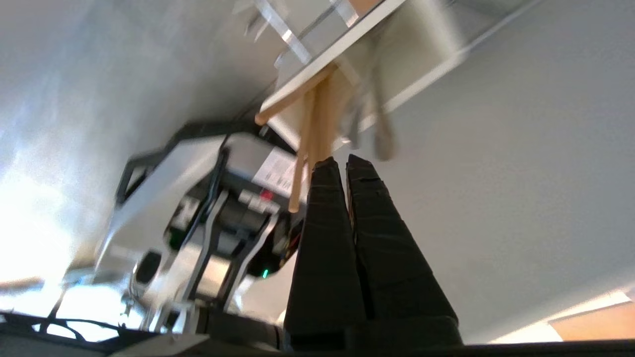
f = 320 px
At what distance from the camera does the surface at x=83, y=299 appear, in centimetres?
Looks like 130.3 centimetres.

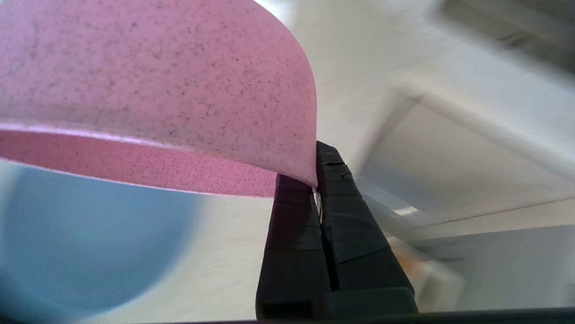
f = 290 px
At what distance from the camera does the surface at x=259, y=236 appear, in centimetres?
Looks like 32.8 centimetres.

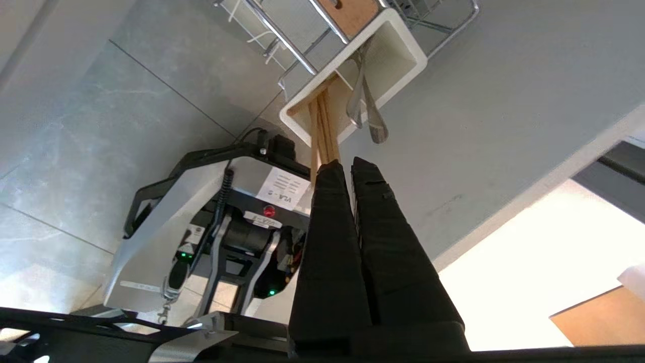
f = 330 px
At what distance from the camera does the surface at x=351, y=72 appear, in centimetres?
Looks like 37.7 centimetres.

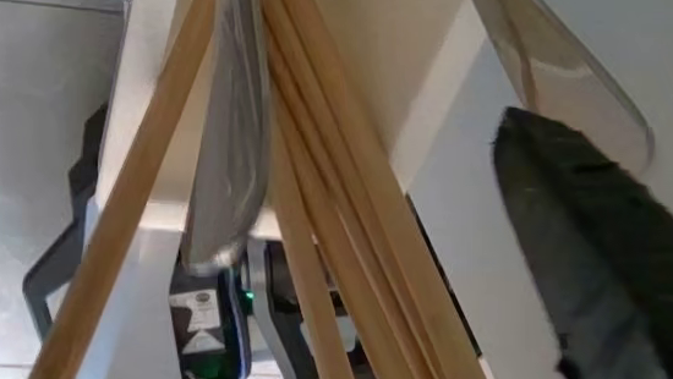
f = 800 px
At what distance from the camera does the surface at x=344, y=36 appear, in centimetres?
Looks like 22.7 centimetres.

